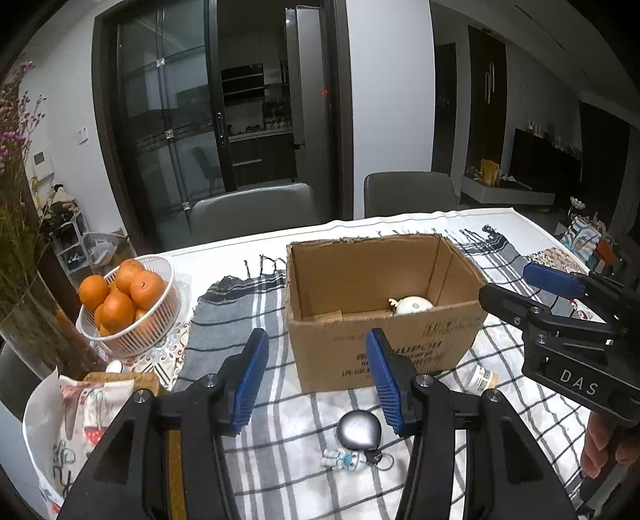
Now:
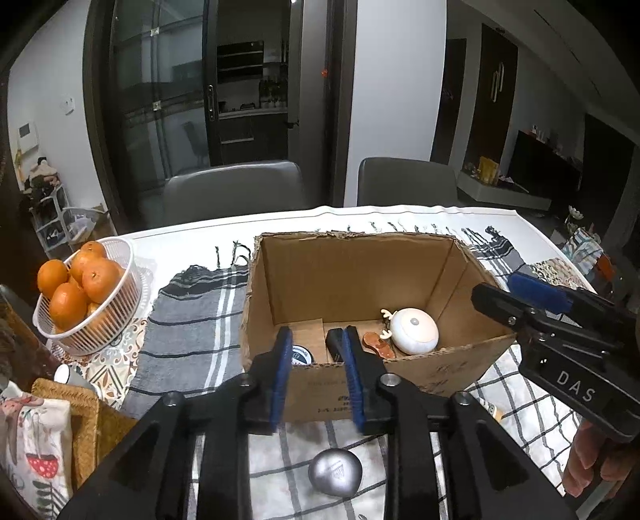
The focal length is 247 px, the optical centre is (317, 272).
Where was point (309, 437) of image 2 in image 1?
[334, 402]
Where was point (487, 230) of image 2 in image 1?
[484, 229]
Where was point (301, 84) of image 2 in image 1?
[303, 106]
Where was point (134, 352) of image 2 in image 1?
[179, 350]
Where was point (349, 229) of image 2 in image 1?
[358, 236]
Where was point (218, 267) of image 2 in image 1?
[249, 277]
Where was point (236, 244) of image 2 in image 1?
[262, 257]
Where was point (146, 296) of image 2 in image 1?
[185, 304]
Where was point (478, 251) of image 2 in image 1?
[474, 248]
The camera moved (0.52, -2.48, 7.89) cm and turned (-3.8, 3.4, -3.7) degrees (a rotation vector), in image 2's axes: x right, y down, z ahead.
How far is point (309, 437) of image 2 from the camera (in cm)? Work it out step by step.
Match in image 1: (334, 402)
Lens distortion: too large to triangulate
Estimated depth ≈ 22.5 cm
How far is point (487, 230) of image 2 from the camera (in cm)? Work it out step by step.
Match in image 1: (484, 229)
Lens distortion: too large to triangulate
Estimated depth ≈ 58.0 cm
